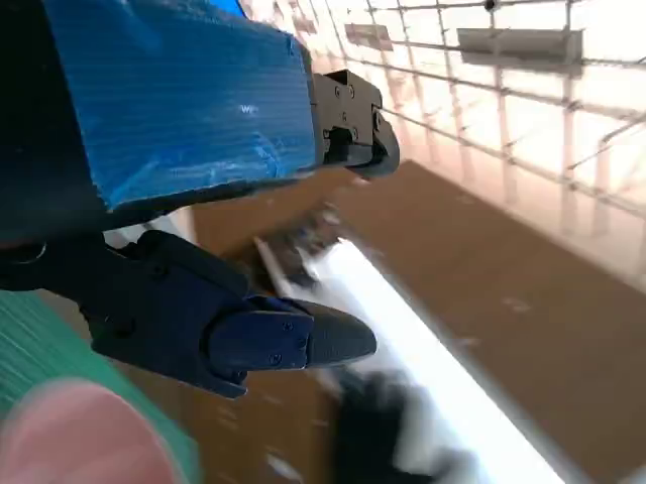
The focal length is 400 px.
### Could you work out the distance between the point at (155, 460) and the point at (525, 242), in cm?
256

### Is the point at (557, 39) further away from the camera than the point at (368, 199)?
no

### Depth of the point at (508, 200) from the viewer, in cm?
333

